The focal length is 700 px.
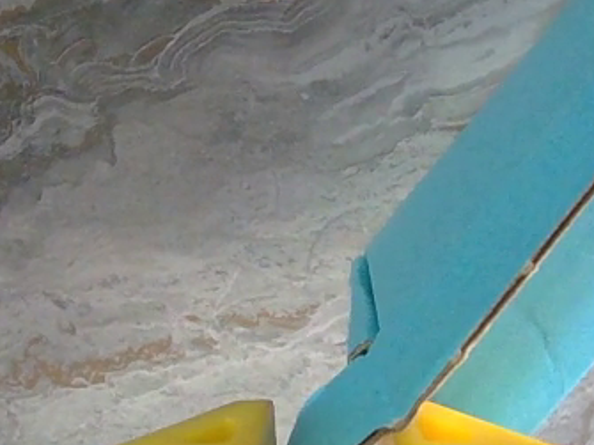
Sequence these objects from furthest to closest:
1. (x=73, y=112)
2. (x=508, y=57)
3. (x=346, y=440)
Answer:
(x=73, y=112)
(x=508, y=57)
(x=346, y=440)

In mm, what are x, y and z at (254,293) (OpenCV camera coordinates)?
(-15, 25, 250)

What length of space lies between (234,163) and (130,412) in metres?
0.099

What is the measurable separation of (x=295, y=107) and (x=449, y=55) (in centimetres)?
5.6

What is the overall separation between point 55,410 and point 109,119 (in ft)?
0.359

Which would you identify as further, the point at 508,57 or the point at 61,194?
the point at 61,194

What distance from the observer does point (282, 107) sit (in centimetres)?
24.2

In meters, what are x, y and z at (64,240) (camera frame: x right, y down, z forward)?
(-0.085, 0.006, 0.257)

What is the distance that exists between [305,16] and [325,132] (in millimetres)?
41

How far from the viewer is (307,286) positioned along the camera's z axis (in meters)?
0.248

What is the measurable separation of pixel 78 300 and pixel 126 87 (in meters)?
0.080

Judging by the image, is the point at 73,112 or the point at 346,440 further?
the point at 73,112

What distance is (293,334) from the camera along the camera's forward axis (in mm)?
250

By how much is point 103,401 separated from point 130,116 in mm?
105

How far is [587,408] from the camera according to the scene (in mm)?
240

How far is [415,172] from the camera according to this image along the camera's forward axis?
0.784 ft

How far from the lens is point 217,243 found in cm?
25.0

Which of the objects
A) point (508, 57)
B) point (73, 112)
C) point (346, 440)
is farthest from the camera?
point (73, 112)

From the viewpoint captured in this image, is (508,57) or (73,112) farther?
(73,112)

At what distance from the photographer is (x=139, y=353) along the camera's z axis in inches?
10.16

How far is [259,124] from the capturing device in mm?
244

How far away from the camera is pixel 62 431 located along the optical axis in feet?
0.869

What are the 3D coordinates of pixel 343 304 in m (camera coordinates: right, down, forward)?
(0.016, 0.028, 0.247)
